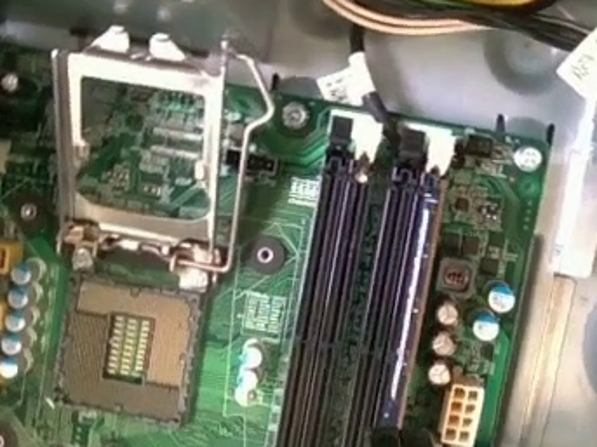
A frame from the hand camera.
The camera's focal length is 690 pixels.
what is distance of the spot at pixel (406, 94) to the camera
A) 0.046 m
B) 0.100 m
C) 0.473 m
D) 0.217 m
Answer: D)
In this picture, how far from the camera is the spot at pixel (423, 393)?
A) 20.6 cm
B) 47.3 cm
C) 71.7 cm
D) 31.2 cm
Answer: A)
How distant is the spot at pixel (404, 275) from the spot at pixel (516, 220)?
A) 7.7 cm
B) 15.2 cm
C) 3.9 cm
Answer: C)
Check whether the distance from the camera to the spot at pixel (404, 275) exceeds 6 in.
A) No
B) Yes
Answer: B)
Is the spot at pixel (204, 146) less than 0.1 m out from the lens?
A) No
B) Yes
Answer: A)
